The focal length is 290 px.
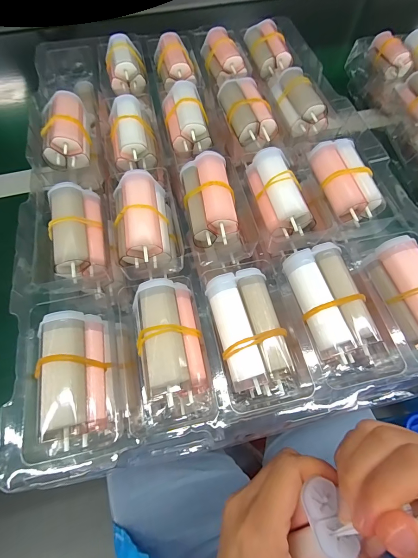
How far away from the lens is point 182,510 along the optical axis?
0.333 metres

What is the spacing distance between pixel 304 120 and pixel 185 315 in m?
0.208

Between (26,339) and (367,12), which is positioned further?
(367,12)

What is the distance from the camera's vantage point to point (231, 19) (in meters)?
1.098

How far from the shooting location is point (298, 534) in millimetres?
163

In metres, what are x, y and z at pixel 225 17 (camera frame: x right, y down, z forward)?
(0.062, -0.990, 1.092)

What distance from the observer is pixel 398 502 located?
127 millimetres

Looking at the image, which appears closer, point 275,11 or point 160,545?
point 160,545

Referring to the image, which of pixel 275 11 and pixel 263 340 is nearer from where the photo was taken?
pixel 263 340

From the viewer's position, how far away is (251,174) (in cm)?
22.8

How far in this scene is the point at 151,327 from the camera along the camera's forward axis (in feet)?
0.524

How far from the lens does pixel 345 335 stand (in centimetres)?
15.8

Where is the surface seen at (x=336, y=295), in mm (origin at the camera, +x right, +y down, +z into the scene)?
(74, 9, 167)

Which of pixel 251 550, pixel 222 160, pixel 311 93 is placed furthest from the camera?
pixel 311 93

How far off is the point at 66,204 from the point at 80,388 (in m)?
0.124

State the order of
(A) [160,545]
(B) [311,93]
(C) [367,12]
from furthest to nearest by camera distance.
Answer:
(C) [367,12] → (A) [160,545] → (B) [311,93]

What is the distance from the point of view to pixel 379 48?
374mm

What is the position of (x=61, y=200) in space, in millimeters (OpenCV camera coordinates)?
(-104, -55, 202)

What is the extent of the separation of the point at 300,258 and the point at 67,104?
0.231 meters

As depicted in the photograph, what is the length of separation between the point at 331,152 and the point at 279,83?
0.109 meters

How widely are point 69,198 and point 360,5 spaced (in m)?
1.391

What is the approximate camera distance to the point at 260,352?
0.155 m

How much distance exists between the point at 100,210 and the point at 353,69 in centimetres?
41.4
